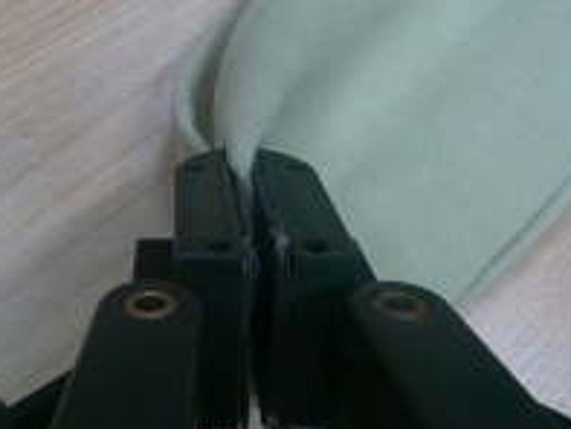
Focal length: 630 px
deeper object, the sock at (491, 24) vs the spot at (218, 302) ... the sock at (491, 24)
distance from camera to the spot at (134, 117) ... 127 mm
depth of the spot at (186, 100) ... 125 mm
